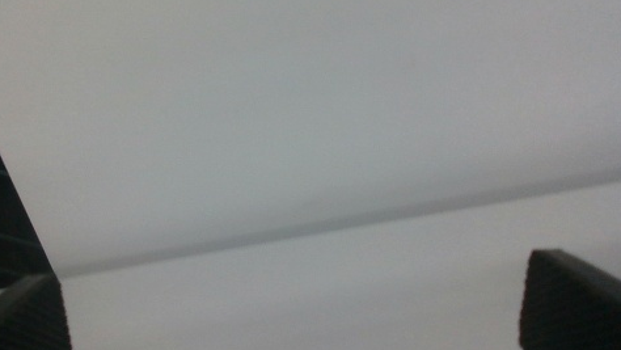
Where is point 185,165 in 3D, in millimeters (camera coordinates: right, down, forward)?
(-152, -11, 711)

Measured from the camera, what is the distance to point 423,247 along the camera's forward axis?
2.279ft

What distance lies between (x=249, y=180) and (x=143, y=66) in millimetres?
192

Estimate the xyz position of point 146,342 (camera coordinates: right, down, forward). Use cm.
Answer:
(-17.3, 17.7, 62.0)

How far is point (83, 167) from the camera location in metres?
0.687

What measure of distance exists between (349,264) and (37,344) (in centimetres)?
60.8

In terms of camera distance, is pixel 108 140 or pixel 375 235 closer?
pixel 108 140

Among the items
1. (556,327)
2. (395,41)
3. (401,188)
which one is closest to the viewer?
(556,327)

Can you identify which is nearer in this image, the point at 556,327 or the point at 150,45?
the point at 556,327

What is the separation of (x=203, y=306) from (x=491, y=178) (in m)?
0.408

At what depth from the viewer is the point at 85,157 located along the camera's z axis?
2.237ft

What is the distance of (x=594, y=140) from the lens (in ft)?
2.590

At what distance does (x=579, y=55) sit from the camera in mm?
721

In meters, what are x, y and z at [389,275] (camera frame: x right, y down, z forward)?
(0.087, 0.111, 0.662)

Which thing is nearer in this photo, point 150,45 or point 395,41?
point 150,45

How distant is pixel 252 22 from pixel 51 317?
57.1 cm

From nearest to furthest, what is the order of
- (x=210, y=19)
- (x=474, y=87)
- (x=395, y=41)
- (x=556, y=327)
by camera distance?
1. (x=556, y=327)
2. (x=210, y=19)
3. (x=395, y=41)
4. (x=474, y=87)

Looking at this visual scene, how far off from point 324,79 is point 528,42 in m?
0.241

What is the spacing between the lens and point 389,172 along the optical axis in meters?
0.765

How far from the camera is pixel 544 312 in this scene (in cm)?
9.2

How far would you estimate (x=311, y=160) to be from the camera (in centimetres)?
73.6

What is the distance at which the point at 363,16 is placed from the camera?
651 millimetres

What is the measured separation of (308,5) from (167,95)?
0.186 meters
